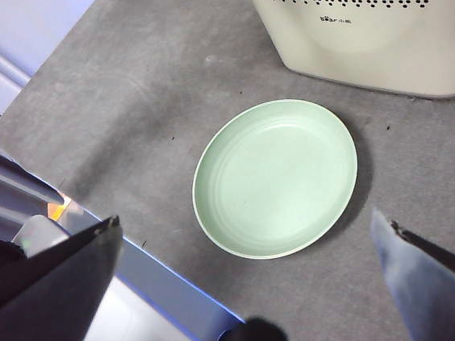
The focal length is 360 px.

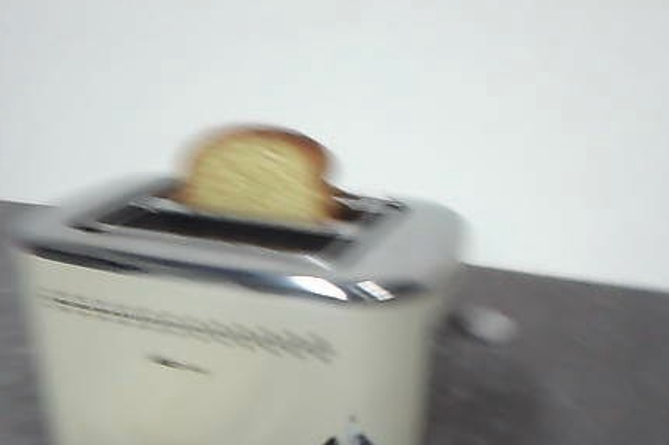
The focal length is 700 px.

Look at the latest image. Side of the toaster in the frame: left.
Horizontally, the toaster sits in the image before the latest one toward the right.
